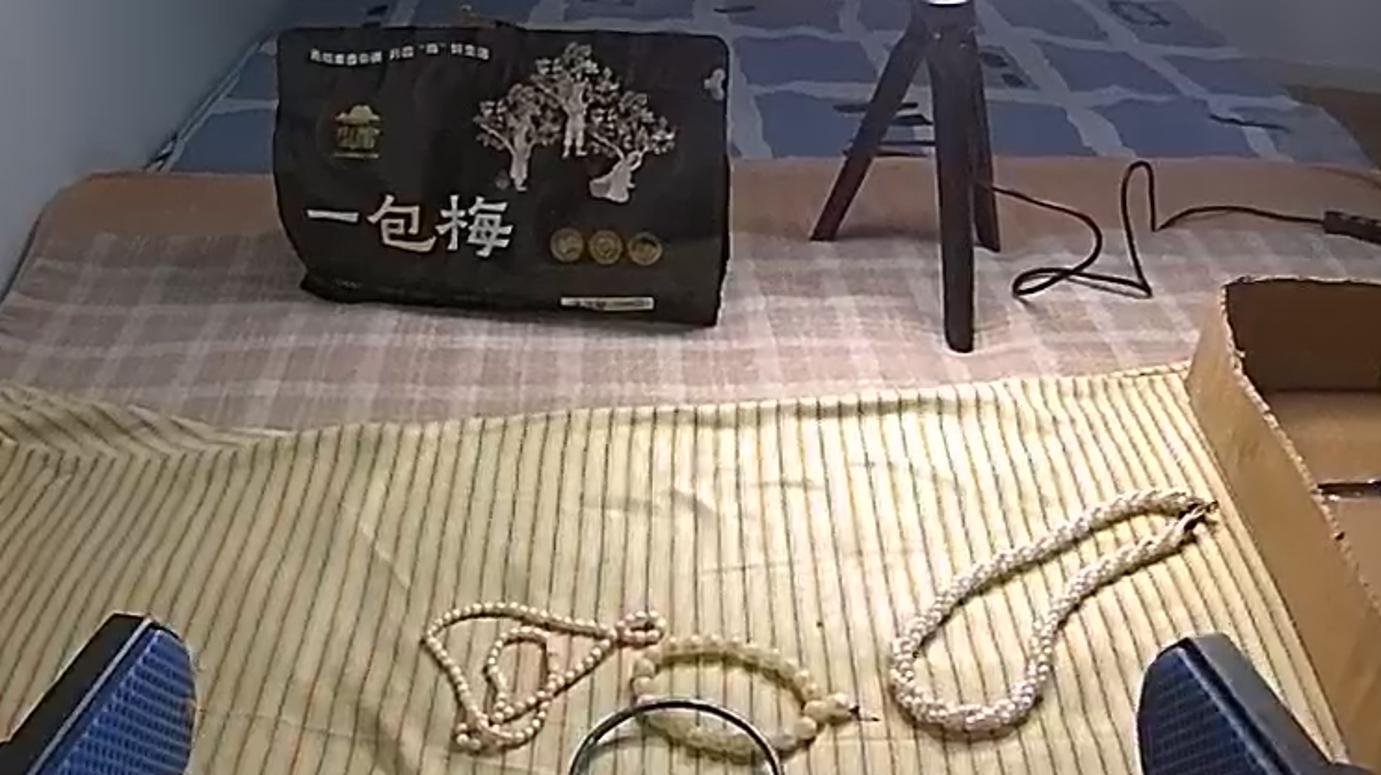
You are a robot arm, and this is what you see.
Is the black printed bag at (448, 162) less broad than 6 cm? Return a boolean.
=> false
What horizontal direction, left or right, takes the black tripod at (945, 28) to the black printed bag at (448, 162) in this picture?
=> left
In the frame, which way do you look from the black printed bag at (448, 162) to find the black tripod at (945, 28): down or up?
=> up
